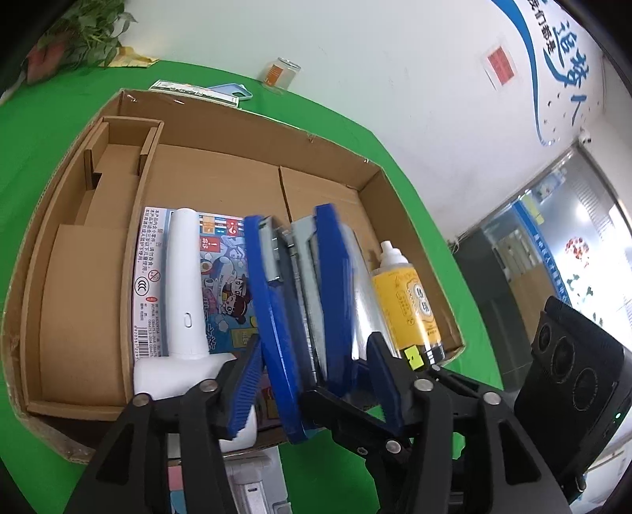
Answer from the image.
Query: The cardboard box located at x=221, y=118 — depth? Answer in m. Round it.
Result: Roughly 0.27 m.
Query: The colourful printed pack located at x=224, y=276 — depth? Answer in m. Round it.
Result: Roughly 0.20 m.
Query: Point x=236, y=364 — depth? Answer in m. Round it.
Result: Roughly 0.09 m.
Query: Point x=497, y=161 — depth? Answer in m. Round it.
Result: Roughly 1.32 m.
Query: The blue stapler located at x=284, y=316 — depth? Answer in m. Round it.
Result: Roughly 0.13 m.
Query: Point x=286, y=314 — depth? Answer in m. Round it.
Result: Roughly 0.13 m.
